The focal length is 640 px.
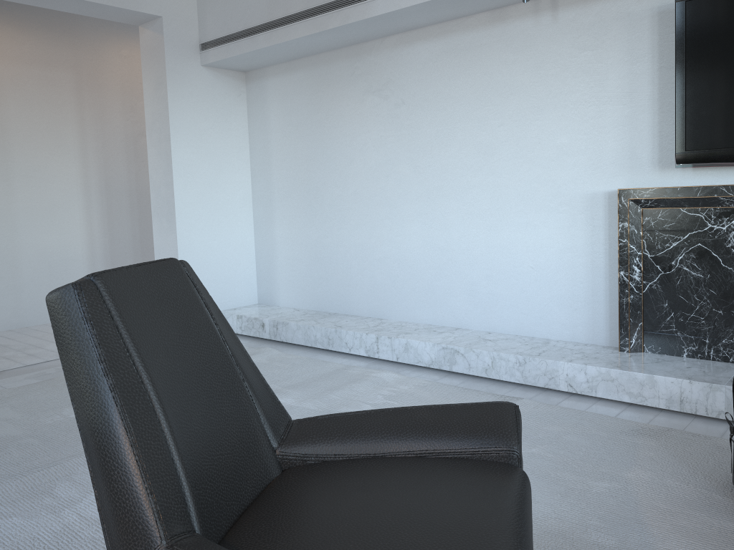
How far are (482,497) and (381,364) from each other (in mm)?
2358

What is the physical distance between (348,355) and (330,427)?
2335 mm

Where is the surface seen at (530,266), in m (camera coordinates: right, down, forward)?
(0.86, 0.09, 3.35)

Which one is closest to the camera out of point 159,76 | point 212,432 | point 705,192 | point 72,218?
point 212,432

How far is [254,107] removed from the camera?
4672mm

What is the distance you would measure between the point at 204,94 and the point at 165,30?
1.59 feet

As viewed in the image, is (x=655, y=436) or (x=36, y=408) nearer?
(x=655, y=436)

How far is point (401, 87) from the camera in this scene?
3.79 metres

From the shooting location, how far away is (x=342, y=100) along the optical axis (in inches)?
162

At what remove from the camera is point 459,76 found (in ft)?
11.6

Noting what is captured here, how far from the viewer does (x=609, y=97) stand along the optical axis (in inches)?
118

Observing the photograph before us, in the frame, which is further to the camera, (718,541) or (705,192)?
(705,192)

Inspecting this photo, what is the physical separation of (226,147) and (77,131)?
1.65m

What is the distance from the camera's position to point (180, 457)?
1.07 m

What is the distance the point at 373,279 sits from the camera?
13.3ft

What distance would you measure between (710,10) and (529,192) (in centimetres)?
113

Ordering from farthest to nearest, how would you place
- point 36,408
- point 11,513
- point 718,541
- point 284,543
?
point 36,408
point 11,513
point 718,541
point 284,543

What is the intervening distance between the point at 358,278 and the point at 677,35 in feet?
7.50

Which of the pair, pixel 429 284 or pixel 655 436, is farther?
pixel 429 284

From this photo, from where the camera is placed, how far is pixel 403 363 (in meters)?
3.53

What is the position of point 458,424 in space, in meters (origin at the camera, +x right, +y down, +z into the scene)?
(0.20, 0.39, 1.41)

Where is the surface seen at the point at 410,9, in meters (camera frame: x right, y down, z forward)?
(0.22, -1.24, 3.29)

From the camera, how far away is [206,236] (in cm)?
449
